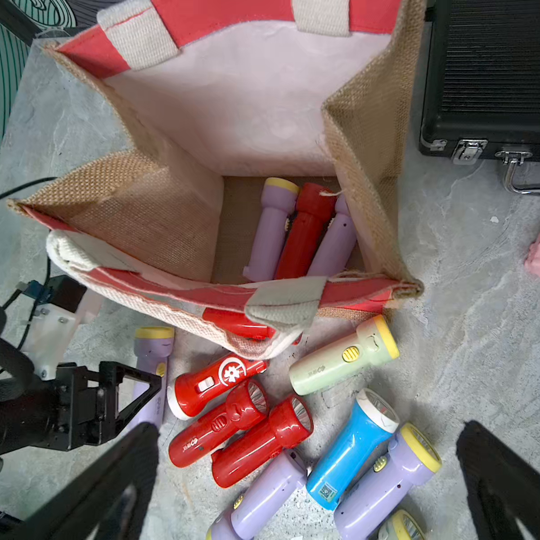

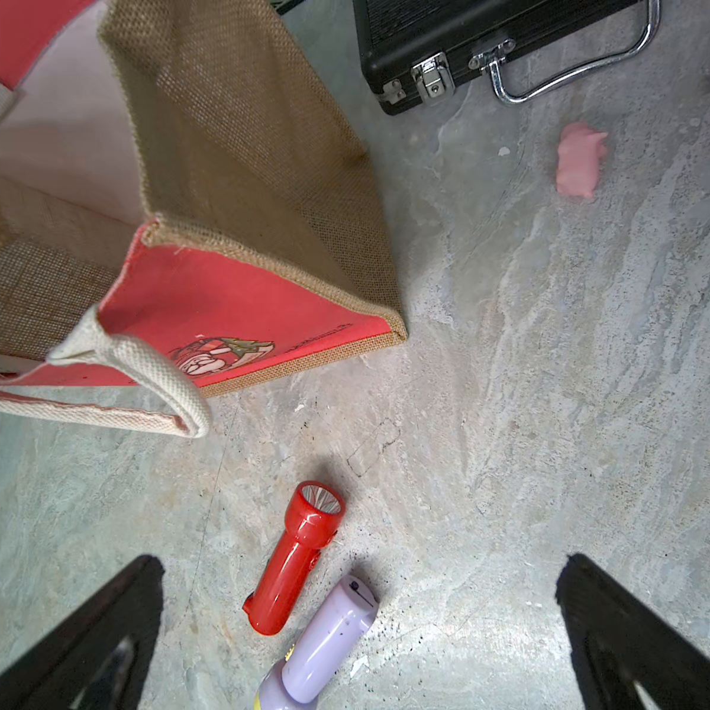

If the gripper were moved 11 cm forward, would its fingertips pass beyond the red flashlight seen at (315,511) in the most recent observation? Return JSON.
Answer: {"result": false}
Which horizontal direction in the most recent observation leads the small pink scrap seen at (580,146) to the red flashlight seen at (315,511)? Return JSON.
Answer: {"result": "left"}
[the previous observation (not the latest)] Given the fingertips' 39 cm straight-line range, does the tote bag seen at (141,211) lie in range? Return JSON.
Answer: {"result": true}
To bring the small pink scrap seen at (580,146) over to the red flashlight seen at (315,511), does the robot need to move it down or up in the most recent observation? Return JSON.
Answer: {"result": "down"}
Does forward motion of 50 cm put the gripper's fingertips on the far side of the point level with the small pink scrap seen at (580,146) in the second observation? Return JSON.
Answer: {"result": true}
